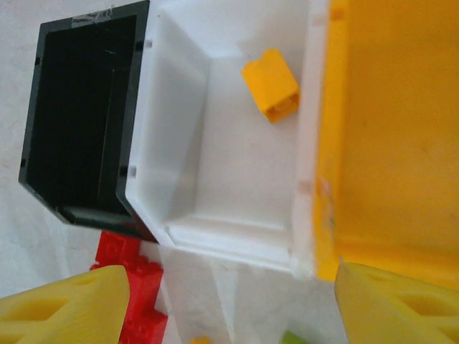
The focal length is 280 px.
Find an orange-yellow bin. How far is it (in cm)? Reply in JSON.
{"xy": [394, 108], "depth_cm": 19.5}
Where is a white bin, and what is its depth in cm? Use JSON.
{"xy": [179, 150], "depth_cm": 22.7}
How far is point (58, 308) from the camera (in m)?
0.07
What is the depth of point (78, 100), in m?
0.27
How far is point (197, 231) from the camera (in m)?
0.20
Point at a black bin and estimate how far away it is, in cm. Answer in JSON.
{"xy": [79, 122], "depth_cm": 27.7}
